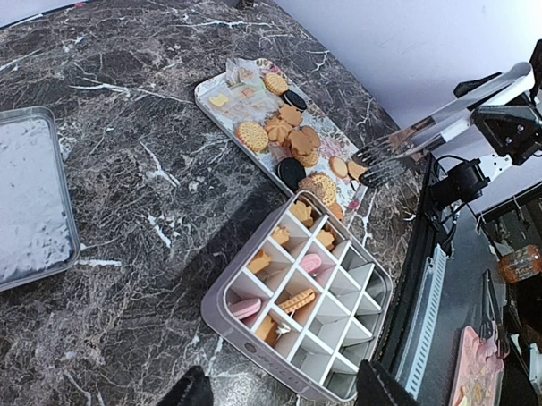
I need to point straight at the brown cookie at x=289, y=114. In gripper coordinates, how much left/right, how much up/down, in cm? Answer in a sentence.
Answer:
The alignment correction needed for the brown cookie at x=289, y=114 in the end effector's frame is 1.2 cm to the right and 4.4 cm up.
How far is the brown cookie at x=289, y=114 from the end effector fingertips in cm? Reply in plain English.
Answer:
Straight-line range from the fingertips to the brown cookie at x=289, y=114: 43.3 cm.
